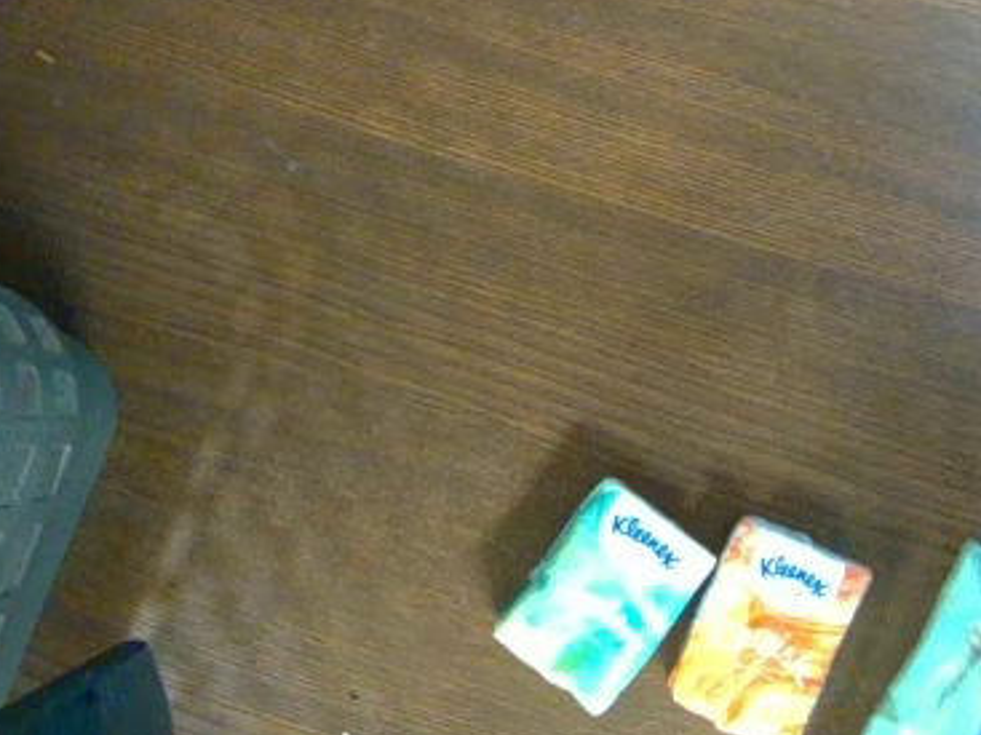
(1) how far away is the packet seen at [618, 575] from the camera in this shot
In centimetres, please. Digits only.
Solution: 32.9
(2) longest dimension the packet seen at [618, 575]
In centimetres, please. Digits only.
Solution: 7.5
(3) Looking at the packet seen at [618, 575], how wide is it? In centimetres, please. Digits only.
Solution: 5.3
